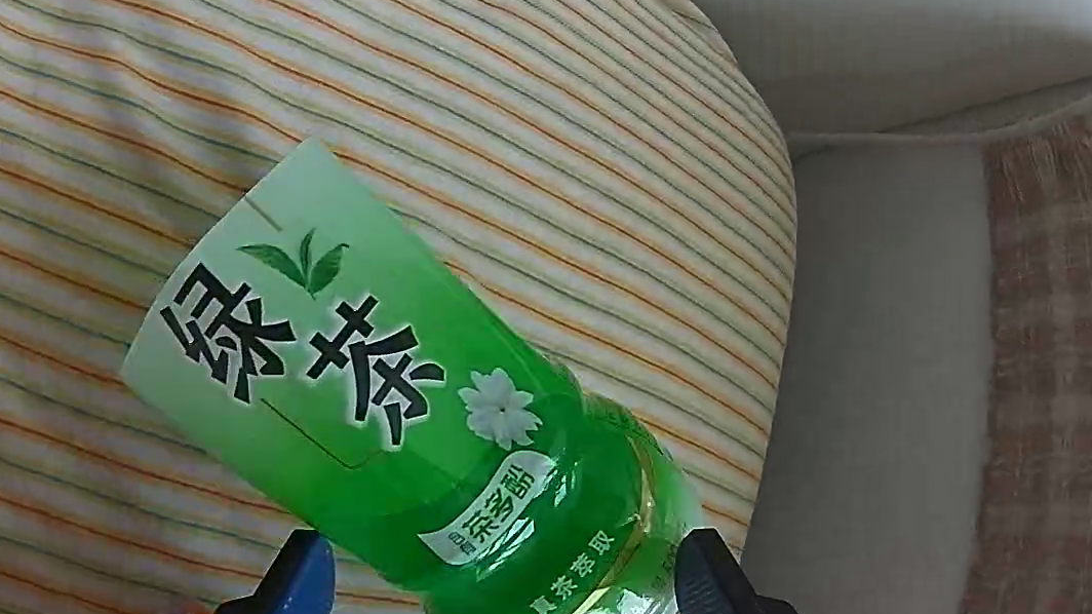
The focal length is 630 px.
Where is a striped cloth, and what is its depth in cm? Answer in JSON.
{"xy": [17, 37], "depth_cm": 10.8}
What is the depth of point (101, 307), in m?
0.124
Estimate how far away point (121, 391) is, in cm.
12.7
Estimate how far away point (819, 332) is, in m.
0.329
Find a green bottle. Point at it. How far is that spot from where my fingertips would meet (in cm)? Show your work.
Where the fingertips would meet: at (511, 549), depth ≈ 12.9 cm
Green bottle: at (309, 343), depth ≈ 9.9 cm
Forward = object depth − fingertip depth = 9.9 − 12.9 = -3.0 cm
Right of the fingertips ≈ -3.3 cm
Down from the fingertips ≈ -4.2 cm
Distance = √(forward² + right² + down²) = √((-3.0)² + (-3.3)² + (-4.2)²) = 6.1 cm
